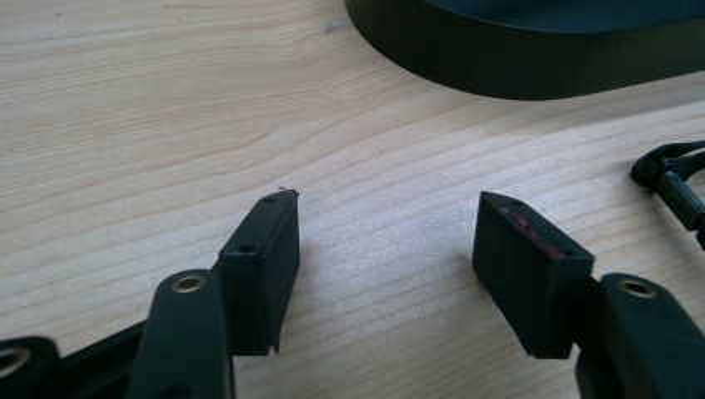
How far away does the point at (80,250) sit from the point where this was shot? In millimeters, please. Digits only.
110
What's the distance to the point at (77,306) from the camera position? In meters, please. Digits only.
0.101
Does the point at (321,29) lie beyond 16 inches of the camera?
No.
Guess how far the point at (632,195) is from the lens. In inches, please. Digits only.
4.7
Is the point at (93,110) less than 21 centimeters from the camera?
Yes.
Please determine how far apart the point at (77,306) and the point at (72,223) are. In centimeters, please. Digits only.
2.9
